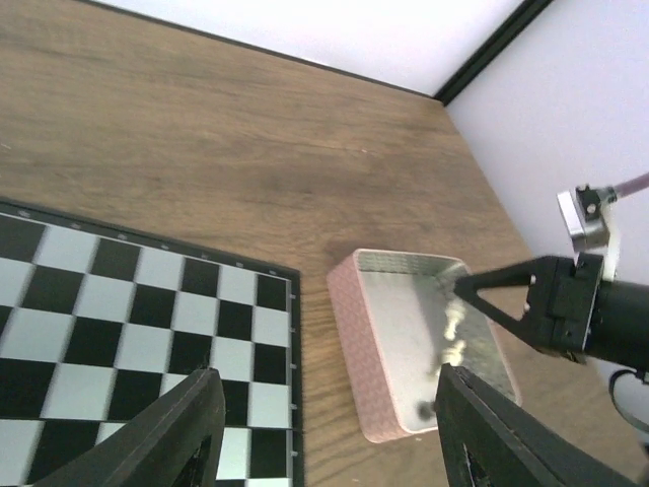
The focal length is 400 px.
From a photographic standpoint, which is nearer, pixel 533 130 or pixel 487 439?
pixel 487 439

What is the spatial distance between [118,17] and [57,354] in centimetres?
39.1

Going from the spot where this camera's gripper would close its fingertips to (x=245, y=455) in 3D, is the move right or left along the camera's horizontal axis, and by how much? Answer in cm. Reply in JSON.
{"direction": "left", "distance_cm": 5.8}

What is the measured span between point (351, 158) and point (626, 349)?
38.8cm

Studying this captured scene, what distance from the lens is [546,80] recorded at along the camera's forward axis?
711 mm

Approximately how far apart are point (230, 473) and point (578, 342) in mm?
237

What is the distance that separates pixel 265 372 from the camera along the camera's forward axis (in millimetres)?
311

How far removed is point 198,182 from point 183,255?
97mm

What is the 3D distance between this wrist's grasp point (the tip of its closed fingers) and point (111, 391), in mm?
215

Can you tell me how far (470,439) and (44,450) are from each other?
24.7cm

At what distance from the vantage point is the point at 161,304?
294mm

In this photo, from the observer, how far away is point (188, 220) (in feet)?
1.189

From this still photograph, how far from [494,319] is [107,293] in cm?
28.2

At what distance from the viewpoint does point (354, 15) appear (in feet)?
2.014

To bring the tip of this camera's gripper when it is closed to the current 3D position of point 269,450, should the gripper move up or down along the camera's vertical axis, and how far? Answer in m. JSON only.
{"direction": "down", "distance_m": 0.112}

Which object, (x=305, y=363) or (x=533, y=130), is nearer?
(x=305, y=363)

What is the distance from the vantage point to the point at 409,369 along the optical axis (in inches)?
16.09

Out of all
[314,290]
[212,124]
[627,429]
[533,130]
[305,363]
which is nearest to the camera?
[305,363]

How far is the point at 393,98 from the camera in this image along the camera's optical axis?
2.345ft

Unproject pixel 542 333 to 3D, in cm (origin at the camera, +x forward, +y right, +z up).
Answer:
(26.2, 14.2, -5.7)

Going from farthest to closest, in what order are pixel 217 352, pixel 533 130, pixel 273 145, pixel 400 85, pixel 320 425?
pixel 400 85 > pixel 533 130 > pixel 273 145 > pixel 320 425 > pixel 217 352

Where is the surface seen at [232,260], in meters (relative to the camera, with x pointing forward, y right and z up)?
(0.347, -0.084, -0.012)

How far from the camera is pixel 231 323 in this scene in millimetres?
317

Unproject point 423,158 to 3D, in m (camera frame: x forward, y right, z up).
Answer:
(0.657, 0.157, 0.146)

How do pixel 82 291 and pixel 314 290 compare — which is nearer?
pixel 82 291

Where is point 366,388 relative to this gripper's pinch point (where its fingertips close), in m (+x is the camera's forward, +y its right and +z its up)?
(0.253, 0.033, -0.089)

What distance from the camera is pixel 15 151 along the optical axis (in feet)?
1.018
